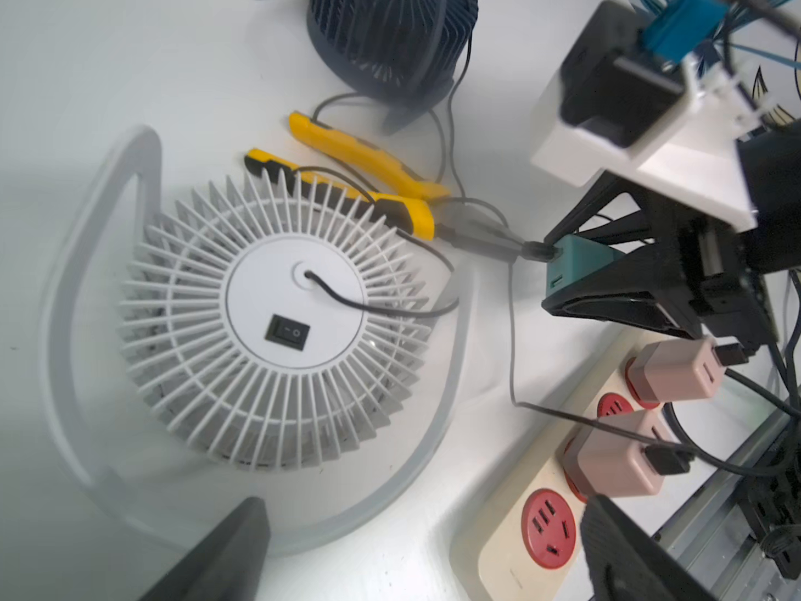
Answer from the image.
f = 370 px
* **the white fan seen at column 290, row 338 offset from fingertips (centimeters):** 5.3 left, 0.9 up, 6.2 forward
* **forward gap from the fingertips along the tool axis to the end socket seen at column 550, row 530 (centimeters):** 6.6
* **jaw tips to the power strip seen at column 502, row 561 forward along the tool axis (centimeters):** 5.1
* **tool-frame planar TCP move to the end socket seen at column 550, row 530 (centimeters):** 7.1 right, 11.0 down
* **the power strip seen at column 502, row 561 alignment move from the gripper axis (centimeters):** 4.1 right, 11.0 down
